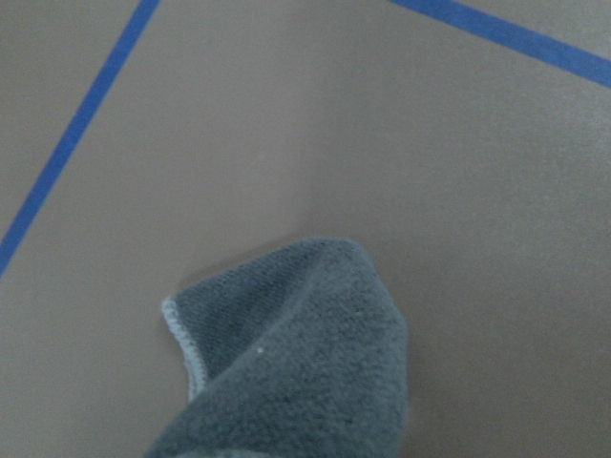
> Which object lies further away from the lens, point (383, 364) or point (166, 345)?
point (166, 345)
> Which object lies further away from the lens, point (55, 407) or point (525, 343)?
point (55, 407)
> Which object lies further away from the lens, point (66, 107) or point (241, 287)?
point (66, 107)
